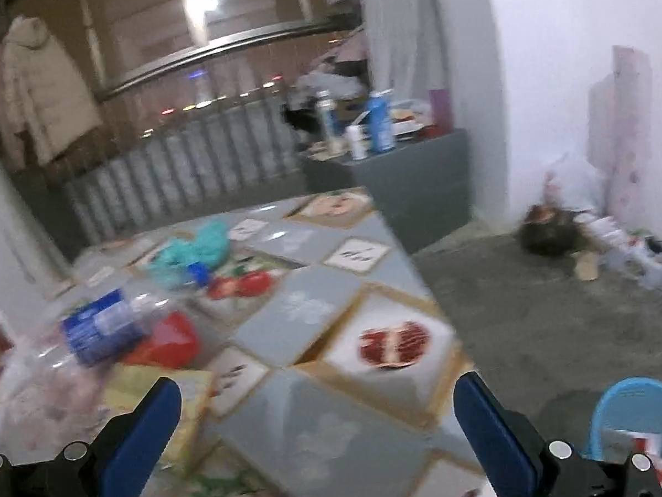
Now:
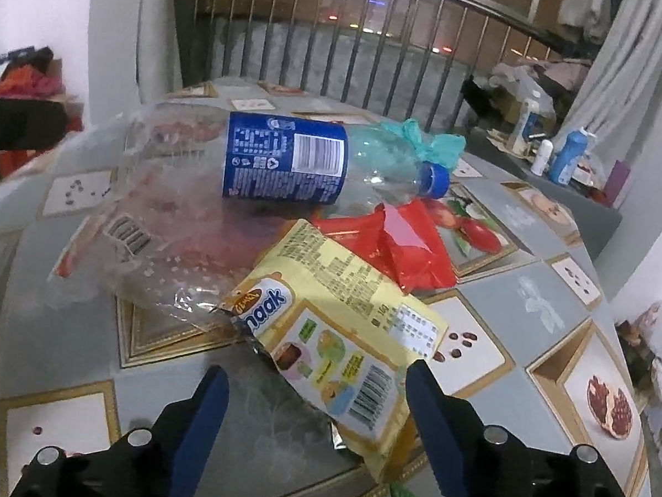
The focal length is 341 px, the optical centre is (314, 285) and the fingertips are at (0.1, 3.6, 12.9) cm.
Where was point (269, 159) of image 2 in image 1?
[93, 337]
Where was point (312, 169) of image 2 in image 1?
[116, 327]
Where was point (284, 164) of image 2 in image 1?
[101, 334]
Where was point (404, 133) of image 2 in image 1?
[171, 255]
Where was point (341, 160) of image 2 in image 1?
[128, 311]
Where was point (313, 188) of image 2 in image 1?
[123, 337]
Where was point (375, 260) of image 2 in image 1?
[157, 363]
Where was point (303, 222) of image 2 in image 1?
[115, 365]
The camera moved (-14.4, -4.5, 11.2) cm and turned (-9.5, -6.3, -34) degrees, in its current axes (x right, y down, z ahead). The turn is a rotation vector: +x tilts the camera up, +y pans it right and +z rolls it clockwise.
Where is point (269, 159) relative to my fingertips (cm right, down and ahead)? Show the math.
In image 1: (93, 337)
Lens distortion: too large to triangulate
Depth: about 19.5 cm
Right of the camera: about -2.7 cm
Down from the camera: about -7.6 cm
Offset = (right, down, depth) - fingertips = (-2.7, -7.6, 19.5) - (0.1, 3.6, 12.9) = (-2.8, -11.2, 6.6) cm
Between the fingers? no
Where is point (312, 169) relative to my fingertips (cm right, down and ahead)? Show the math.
In image 1: (116, 327)
Lens distortion: too large to triangulate
Depth: about 20.5 cm
Right of the camera: about -0.1 cm
Down from the camera: about -7.3 cm
Offset = (right, down, depth) - fingertips = (-0.1, -7.3, 20.5) - (0.1, 3.6, 12.9) = (-0.2, -10.9, 7.6) cm
Between the fingers? no
